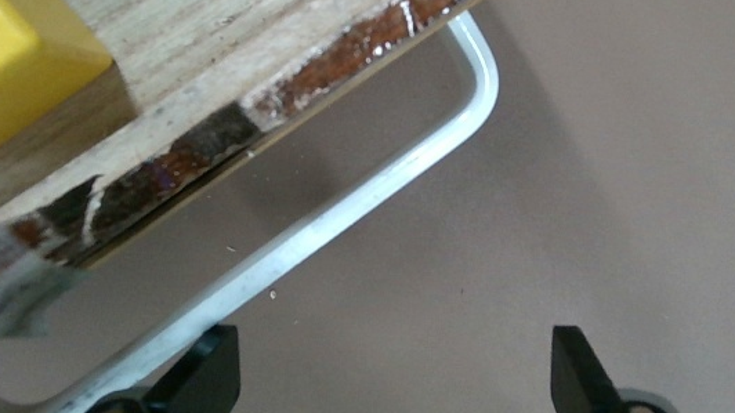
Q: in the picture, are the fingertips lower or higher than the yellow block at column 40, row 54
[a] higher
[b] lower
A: [b]
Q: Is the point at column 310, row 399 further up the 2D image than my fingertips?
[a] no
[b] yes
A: [a]
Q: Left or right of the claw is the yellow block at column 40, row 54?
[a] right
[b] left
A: [b]
